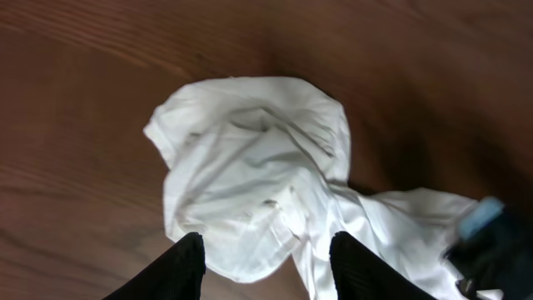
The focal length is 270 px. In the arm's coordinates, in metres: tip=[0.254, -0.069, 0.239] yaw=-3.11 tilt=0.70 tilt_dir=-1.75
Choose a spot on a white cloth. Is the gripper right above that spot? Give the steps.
White cloth: pixel (252, 203)
Spot straight below the gripper: (237, 224)
Error right in the picture ≈ 0.013 m
Error up in the picture ≈ 0.019 m
Picture right, in the arm's axes = (cos(yaw), sin(yaw)) = (cos(-3.11), sin(-3.11)) = (-1.000, -0.032)
Picture up, in the arm's axes = (-sin(yaw), cos(yaw)) = (0.032, -1.000)
Move = error right × picture right + error up × picture up = 0.013 × (-1.000, -0.032) + 0.019 × (0.032, -1.000) = (-0.012, -0.019) m
New position = tip + move = (0.254, -0.069) + (-0.012, -0.019) = (0.242, -0.088) m
Distance to move = √((-0.012)² + (-0.019)²) = 0.022 m
Lined up (within 0.02 m)? 0.022 ≥ 0.02, so no
